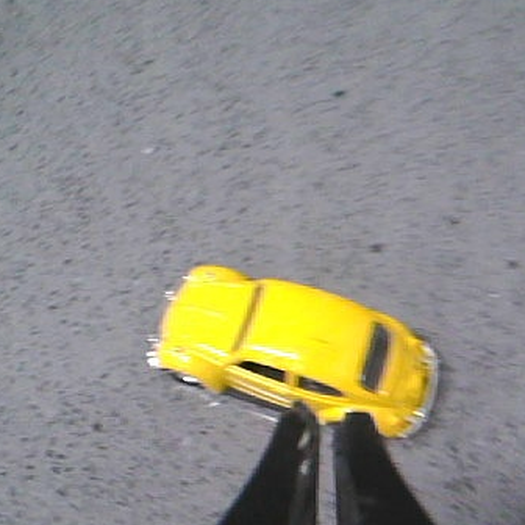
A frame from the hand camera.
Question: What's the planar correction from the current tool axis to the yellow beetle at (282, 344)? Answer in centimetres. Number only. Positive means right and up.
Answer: (-1.3, -5.6)

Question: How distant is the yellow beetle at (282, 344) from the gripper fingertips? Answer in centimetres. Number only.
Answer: 16.1

